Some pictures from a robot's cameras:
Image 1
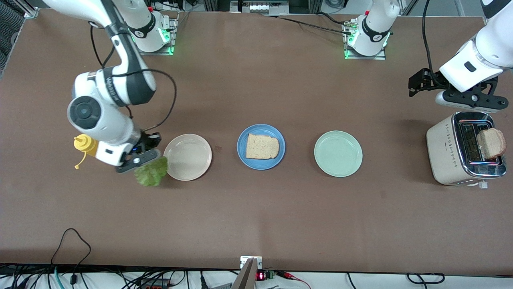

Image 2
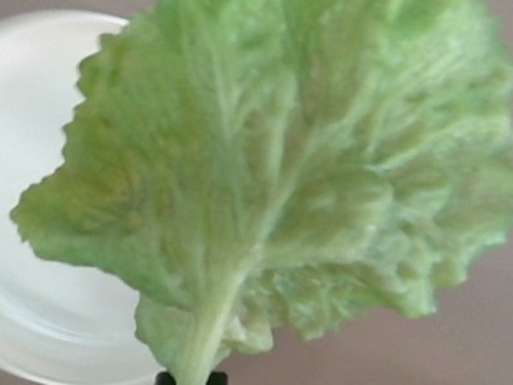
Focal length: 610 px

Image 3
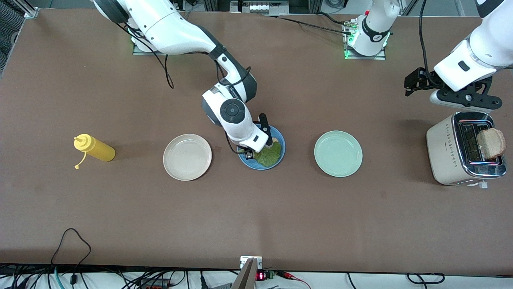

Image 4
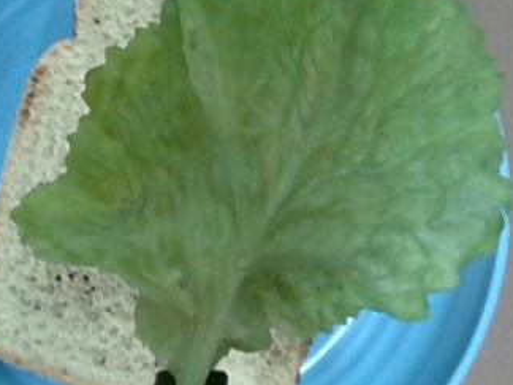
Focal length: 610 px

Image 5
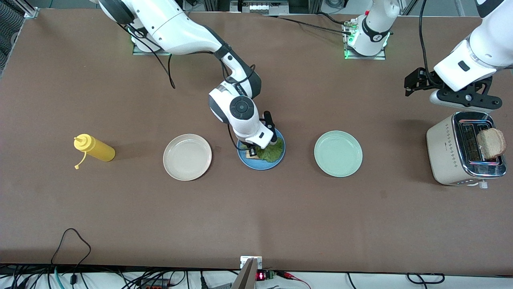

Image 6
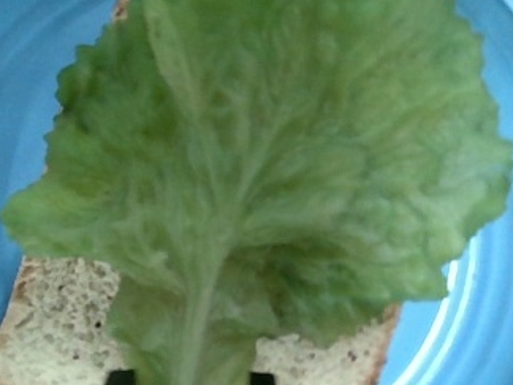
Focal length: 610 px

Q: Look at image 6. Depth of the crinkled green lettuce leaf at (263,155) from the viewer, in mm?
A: 132
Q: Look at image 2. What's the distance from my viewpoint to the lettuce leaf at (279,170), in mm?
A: 135
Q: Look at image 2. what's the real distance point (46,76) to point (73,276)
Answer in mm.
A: 110
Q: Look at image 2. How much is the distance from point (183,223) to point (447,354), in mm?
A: 265
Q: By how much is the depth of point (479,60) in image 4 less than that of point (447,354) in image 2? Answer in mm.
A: 218
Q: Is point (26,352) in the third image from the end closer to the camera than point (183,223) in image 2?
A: No
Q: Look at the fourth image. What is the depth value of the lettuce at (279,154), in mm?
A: 126
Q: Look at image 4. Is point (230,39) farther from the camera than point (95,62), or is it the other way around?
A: point (95,62)
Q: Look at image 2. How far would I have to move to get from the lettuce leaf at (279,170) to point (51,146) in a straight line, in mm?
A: 221
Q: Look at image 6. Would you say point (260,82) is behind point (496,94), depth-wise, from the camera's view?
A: No
